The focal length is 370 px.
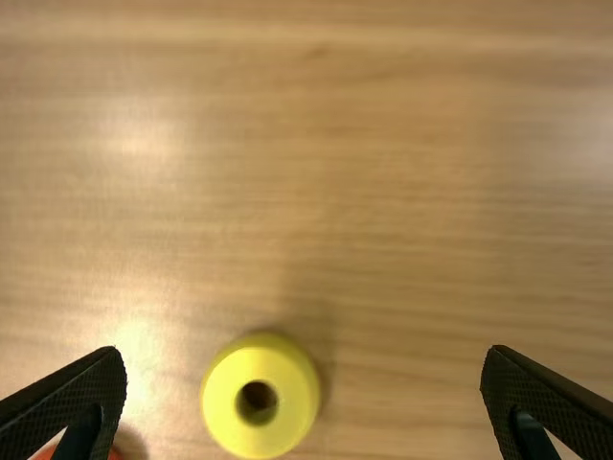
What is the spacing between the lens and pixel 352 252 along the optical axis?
17.1 cm

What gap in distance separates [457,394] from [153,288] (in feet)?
0.47

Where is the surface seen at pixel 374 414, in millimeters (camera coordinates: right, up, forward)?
(33, -81, 163)

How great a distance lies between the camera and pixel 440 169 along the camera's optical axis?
174 mm

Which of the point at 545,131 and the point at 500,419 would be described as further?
the point at 545,131

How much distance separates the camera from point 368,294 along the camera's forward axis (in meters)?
0.17

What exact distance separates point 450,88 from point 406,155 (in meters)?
0.04

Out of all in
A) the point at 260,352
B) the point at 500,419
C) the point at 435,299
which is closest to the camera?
the point at 500,419

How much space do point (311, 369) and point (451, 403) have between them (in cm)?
6.5

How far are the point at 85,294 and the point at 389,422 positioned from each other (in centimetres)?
15.0

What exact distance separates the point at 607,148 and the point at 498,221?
63mm

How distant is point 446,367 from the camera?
164 mm

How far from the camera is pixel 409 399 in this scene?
0.16m

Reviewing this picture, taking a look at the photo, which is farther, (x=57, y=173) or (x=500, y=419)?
(x=57, y=173)

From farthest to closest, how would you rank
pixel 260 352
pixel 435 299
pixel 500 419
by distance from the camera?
pixel 435 299, pixel 260 352, pixel 500 419

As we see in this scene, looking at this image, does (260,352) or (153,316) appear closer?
(260,352)

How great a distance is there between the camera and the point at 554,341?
0.538 feet

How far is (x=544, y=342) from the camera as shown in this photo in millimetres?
164

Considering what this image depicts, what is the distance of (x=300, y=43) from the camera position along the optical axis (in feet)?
0.60

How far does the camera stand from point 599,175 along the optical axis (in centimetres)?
17.1

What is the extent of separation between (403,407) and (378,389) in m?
0.01

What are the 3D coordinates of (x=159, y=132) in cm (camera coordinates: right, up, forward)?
(-6.8, 4.8, 18.0)

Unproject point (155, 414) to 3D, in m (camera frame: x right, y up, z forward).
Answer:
(-0.065, -0.082, 0.165)
